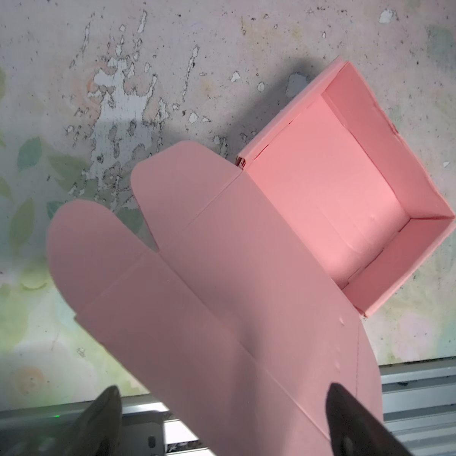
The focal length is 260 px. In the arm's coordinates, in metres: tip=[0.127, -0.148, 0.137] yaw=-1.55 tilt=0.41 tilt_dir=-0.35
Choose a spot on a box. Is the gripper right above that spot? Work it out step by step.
Box: pixel (247, 347)
Going straight down, the gripper lands at: (218, 396)
Gap right in the image ≈ 0.015 m
Gap up in the image ≈ 0.009 m
Image right, in the arm's axes = (cos(yaw), sin(yaw)) = (cos(-1.55), sin(-1.55)) = (0.021, -1.000)
Image up, in the arm's axes = (-sin(yaw), cos(yaw)) = (1.000, 0.021)
Move = gap right * image right + gap up * image up = 0.015 * (0.021, -1.000) + 0.009 * (1.000, 0.021) = (0.009, -0.015) m
Target = tip + move = (0.127, -0.148) + (0.009, -0.015) = (0.136, -0.163) m
Distance to move = sqrt(0.009^2 + (-0.015)^2) = 0.017 m
Lined up (within 0.02 m)? 0.017 < 0.02, so yes
